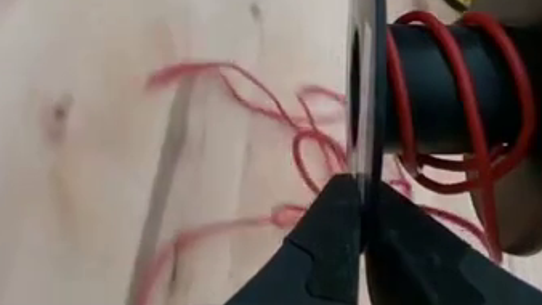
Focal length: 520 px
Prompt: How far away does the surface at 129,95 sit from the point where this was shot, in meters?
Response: about 0.275 m

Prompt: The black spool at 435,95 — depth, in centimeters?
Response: about 10.2 cm

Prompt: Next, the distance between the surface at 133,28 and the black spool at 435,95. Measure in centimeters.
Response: about 22.9 cm

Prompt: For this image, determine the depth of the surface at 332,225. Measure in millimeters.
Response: about 82 mm

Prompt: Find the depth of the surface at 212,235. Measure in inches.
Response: about 10.3 in

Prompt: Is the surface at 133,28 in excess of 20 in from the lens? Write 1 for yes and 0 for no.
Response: 0

